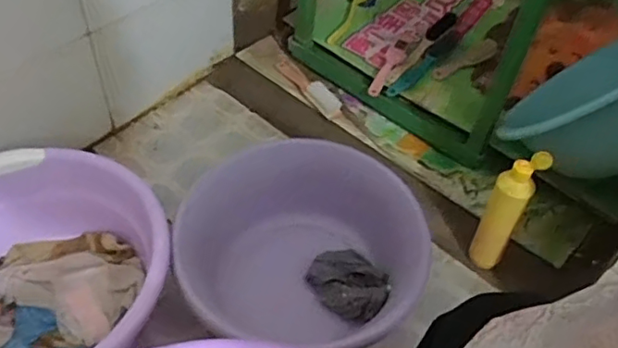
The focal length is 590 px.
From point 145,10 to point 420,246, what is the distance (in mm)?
673

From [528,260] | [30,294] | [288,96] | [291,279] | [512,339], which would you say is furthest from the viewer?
[288,96]

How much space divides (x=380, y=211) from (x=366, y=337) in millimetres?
256

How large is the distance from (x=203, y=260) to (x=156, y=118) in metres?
0.311

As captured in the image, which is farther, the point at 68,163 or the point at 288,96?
the point at 288,96

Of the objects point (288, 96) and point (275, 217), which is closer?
point (275, 217)

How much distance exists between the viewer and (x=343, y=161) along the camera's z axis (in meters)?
0.933

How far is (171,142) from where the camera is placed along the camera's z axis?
44.52 inches

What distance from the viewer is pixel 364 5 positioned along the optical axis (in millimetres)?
1310

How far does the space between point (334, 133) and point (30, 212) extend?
564 millimetres

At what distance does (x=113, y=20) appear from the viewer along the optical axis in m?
1.064

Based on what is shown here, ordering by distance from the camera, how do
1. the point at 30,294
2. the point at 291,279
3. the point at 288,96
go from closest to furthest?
the point at 30,294 < the point at 291,279 < the point at 288,96

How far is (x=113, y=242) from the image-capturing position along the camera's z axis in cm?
92.8

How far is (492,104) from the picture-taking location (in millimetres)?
1120

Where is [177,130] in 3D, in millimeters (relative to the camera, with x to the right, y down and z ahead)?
(-261, -85, 1162)

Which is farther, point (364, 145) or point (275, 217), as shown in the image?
point (364, 145)

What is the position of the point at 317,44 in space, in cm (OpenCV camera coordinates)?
(1.8, -26.9, 123.2)

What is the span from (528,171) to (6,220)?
0.781m

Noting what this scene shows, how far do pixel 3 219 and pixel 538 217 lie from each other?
878mm

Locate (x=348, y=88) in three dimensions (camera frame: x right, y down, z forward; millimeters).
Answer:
(78, -172, 1191)

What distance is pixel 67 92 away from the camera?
3.451ft

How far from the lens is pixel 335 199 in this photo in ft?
3.219

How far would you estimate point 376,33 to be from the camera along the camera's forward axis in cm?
124.8
